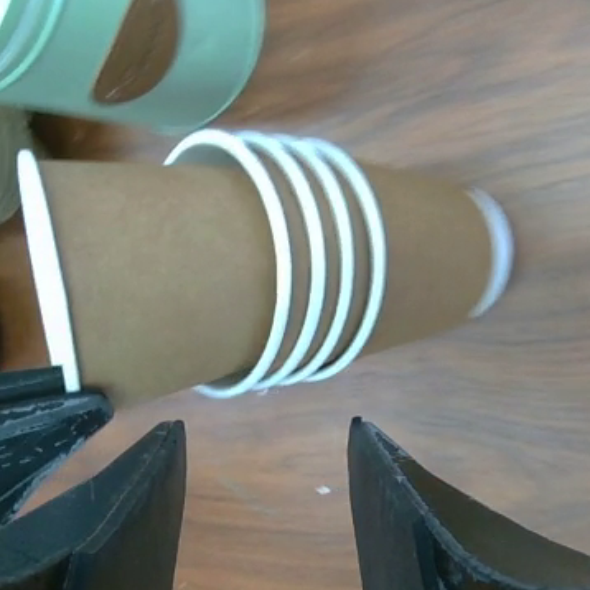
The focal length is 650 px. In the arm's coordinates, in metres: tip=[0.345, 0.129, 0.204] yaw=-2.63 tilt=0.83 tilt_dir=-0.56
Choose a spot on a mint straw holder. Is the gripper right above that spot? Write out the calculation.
Mint straw holder: at (111, 35)
Spot straight below the gripper: (449, 335)
Gap right in the picture ≈ -0.108 m
Gap up in the picture ≈ 0.122 m
Picture right, in the arm's axes = (cos(yaw), sin(yaw)) = (cos(-2.63), sin(-2.63)) = (-0.872, -0.490)
Picture up, in the arm's axes = (-sin(yaw), cos(yaw)) = (0.490, -0.872)
Move = gap right × picture right + gap up × picture up = -0.108 × (-0.872, -0.490) + 0.122 × (0.490, -0.872) = (0.154, -0.053) m
New position = tip + move = (0.345, 0.129) + (0.154, -0.053) = (0.499, 0.076) m
Distance to move = √(0.154² + (-0.053)²) = 0.163 m
Lined up (within 0.02 m)? 0.163 ≥ 0.02, so no
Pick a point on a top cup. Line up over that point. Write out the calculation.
Top cup: at (150, 289)
Spot straight below the gripper: (449, 335)
Gap right in the picture ≈ -0.041 m
Gap up in the picture ≈ 0.031 m
Picture right, in the arm's axes = (cos(yaw), sin(yaw)) = (cos(-2.63), sin(-2.63)) = (-0.872, -0.490)
Picture up, in the arm's axes = (-sin(yaw), cos(yaw)) = (0.490, -0.872)
Move = gap right × picture right + gap up × picture up = -0.041 × (-0.872, -0.490) + 0.031 × (0.490, -0.872) = (0.051, -0.007) m
New position = tip + move = (0.345, 0.129) + (0.051, -0.007) = (0.396, 0.122) m
Distance to move = √(0.051² + (-0.007)²) = 0.051 m
Lined up already (within 0.02 m)? 0.051 ≥ 0.02, so no
